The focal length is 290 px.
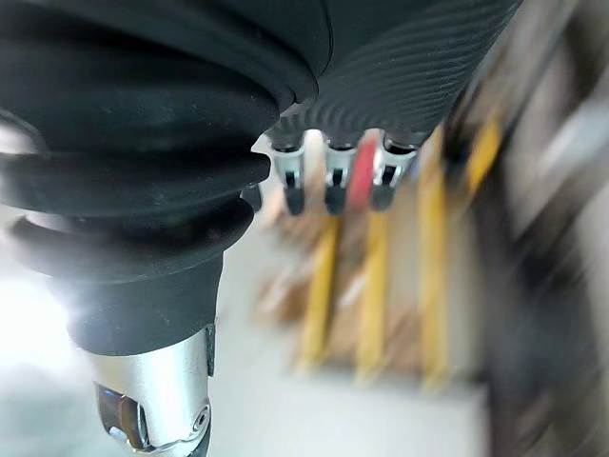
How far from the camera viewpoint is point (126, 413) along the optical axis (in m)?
0.11

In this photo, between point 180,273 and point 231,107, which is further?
point 180,273

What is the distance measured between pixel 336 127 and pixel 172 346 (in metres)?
0.10

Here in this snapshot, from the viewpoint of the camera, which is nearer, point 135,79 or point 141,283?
point 135,79

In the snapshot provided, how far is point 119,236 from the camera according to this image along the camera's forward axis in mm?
68

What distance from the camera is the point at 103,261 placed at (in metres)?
0.07

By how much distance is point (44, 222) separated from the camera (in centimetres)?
6.7

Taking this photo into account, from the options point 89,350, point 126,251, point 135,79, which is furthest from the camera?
point 89,350

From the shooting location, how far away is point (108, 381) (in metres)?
0.10

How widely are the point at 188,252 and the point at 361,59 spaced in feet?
0.21

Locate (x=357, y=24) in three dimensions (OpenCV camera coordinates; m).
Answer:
(0.012, -0.045, 0.061)

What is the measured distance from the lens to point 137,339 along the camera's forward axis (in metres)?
0.09

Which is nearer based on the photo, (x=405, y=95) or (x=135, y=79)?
(x=135, y=79)

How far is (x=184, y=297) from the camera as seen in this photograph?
93 millimetres

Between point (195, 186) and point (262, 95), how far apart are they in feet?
0.09

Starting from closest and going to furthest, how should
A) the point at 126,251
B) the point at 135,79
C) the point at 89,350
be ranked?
1. the point at 135,79
2. the point at 126,251
3. the point at 89,350

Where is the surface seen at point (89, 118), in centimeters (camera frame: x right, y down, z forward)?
(-3.5, -2.1, 4.9)

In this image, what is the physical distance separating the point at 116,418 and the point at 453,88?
0.535 ft

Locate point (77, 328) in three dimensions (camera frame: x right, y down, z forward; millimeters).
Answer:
(-68, 27, 90)

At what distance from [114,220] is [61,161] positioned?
0.02 meters

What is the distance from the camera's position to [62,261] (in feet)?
0.22

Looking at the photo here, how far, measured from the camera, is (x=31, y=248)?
66 millimetres
